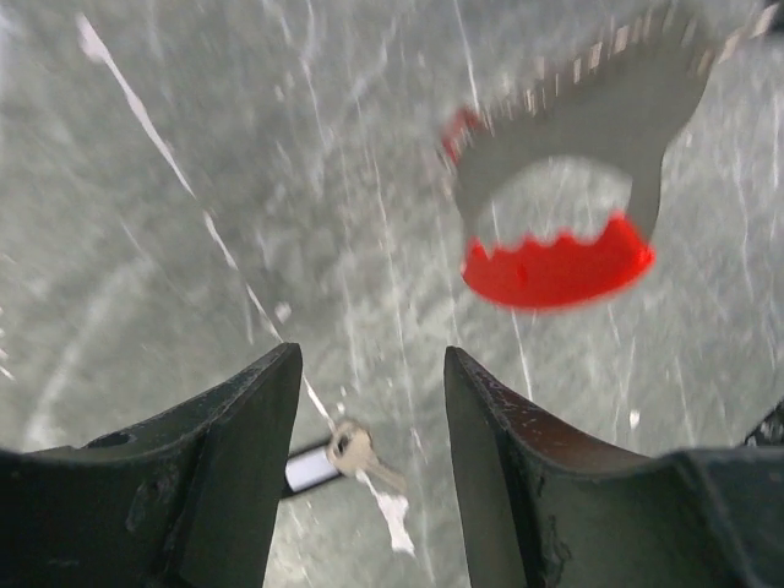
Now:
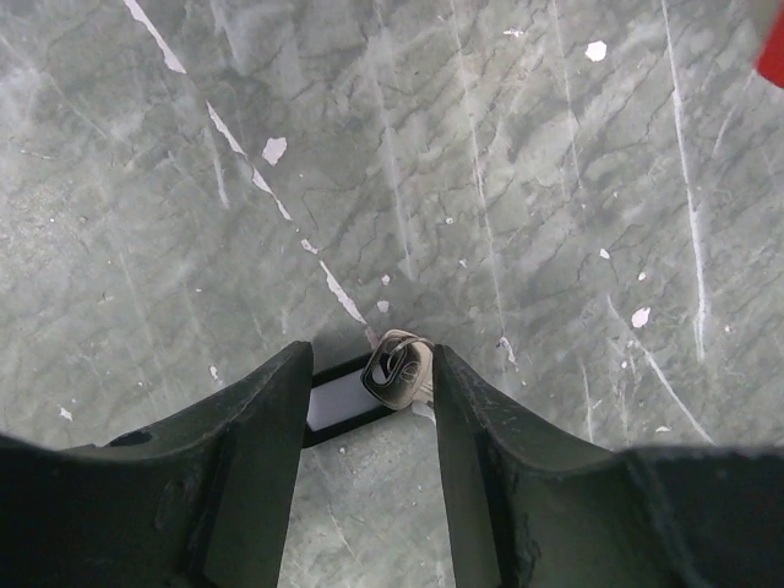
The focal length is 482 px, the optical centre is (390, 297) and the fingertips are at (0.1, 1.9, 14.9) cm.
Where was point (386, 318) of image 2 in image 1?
[342, 415]
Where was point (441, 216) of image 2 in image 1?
[377, 354]
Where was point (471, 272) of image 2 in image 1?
[394, 389]
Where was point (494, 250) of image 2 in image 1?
[408, 375]
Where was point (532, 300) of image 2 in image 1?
[430, 407]
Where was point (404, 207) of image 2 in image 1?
[356, 348]
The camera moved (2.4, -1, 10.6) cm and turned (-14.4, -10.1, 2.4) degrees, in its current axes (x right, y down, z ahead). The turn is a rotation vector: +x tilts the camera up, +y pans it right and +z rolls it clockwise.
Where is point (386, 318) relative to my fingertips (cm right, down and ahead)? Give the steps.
In image 1: (342, 415)
Lens distortion: small
With the camera's turn undone = (342, 415) rotated by (14.4, 10.1, -2.4) degrees = (430, 291)
Shift in x = 430 - 386 = 44 px
Pixels from centre = 430 - 390 = 40 px
Depth = (focal length * move right - pixels from centre * move ahead) / shift = (482 * 2.4 - 40 * 10.6) / 44 = (1156.8 - 424) / 44 = 732.8 / 44 = 16.7 cm
Right of the camera = (x - centre x) * depth / focal length = (386 - 390) * 16.7 / 482 = -0.1 cm
Down from the camera = (y - centre y) * depth / focal length = (318 - 297) * 16.7 / 482 = 0.7 cm
Offset = (right, down, depth) - fingertips = (-0.1, 0.7, 16.7) - (0.1, 1.9, 14.9) = (-0.2, -1.2, 1.8) cm
Between the fingers? no
